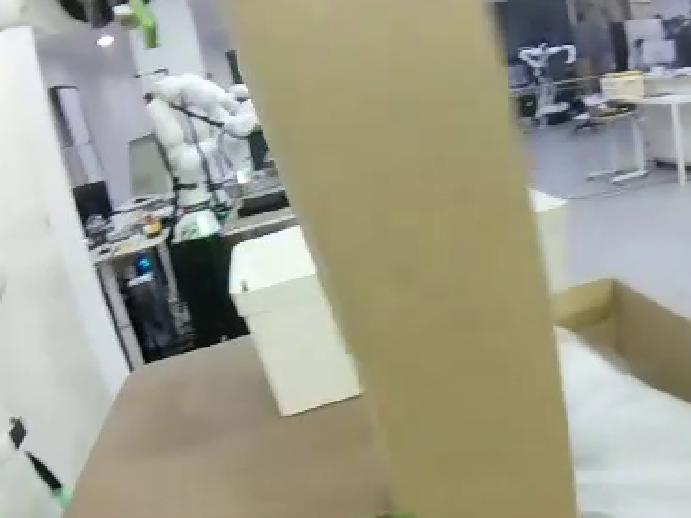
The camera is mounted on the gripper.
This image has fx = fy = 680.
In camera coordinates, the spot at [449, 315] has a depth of 12.4 centimeters.
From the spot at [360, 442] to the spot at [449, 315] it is 41.9 centimeters.
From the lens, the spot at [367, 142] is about 11.5 centimeters away.
